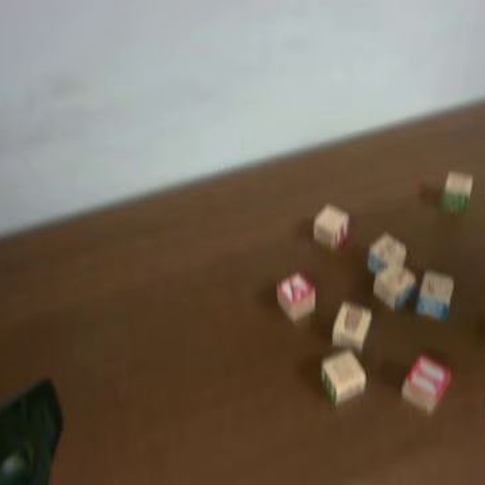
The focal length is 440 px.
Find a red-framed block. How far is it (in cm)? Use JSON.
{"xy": [425, 384], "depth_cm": 38.8}
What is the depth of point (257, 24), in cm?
50.5
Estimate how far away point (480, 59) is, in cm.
65.4
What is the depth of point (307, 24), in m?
0.53
